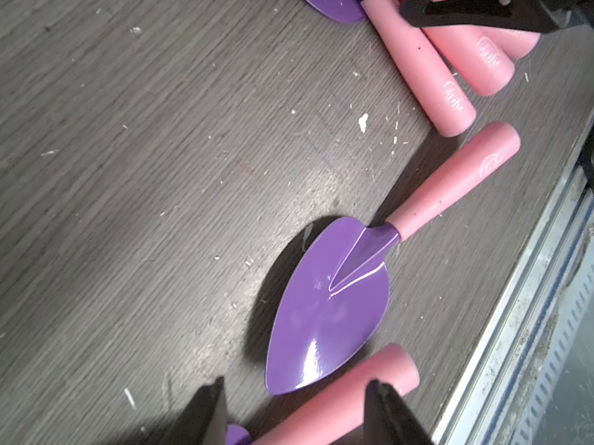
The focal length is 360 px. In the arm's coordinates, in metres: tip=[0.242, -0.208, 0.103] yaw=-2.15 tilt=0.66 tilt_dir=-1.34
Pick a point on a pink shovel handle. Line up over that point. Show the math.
Pink shovel handle: pixel (493, 145)
Spot straight below the gripper: (202, 313)
Error right in the picture: about 0.177 m
Error up in the picture: about 0.084 m
Picture right, in the arm's axes = (cos(yaw), sin(yaw)) = (cos(-2.15), sin(-2.15)) = (-0.547, -0.837)
Picture up, in the arm's axes = (-sin(yaw), cos(yaw)) = (0.837, -0.547)
Move = error right * picture right + error up * picture up = 0.177 * (-0.547, -0.837) + 0.084 * (0.837, -0.547) = (-0.027, -0.194) m
New position = tip + move = (0.242, -0.208) + (-0.027, -0.194) = (0.215, -0.402) m
Length of the move = sqrt((-0.027)^2 + (-0.194)^2) = 0.196 m
Already lined up (within 0.02 m)? 0.196 >= 0.02, so no
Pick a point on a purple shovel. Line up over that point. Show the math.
Purple shovel: pixel (334, 304)
Spot straight below the gripper: (202, 313)
Error right in the picture: about 0.078 m
Error up in the picture: about -0.005 m (measured in the arm's xy plane; from this camera angle, the point appears above the landing spot)
Picture right, in the arm's axes = (cos(yaw), sin(yaw)) = (cos(-2.15), sin(-2.15)) = (-0.547, -0.837)
Picture up, in the arm's axes = (-sin(yaw), cos(yaw)) = (0.837, -0.547)
Move = error right * picture right + error up * picture up = 0.078 * (-0.547, -0.837) + (-0.005) * (0.837, -0.547) = (-0.047, -0.063) m
New position = tip + move = (0.242, -0.208) + (-0.047, -0.063) = (0.195, -0.271) m
Length of the move = sqrt((-0.047)^2 + (-0.063)^2) = 0.079 m
Already lined up (within 0.02 m)? 0.079 >= 0.02, so no
